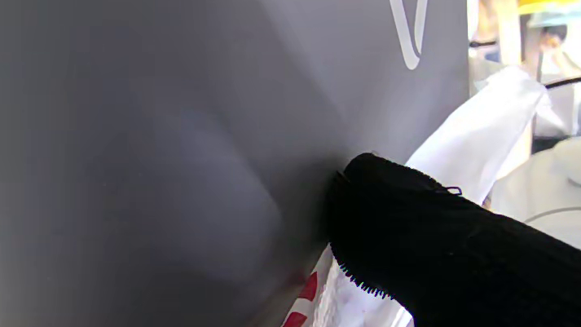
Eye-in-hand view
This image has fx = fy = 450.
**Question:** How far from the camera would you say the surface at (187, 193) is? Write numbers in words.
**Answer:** eight centimetres

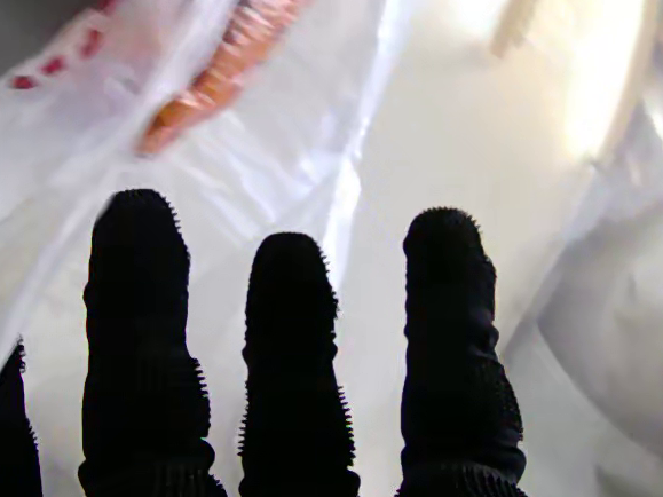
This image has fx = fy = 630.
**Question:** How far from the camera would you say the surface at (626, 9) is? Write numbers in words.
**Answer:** seventy-eight centimetres

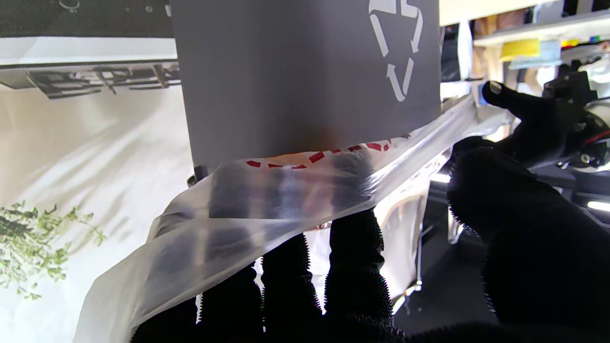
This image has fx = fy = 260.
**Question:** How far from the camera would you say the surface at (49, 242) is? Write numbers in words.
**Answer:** thirty-three centimetres

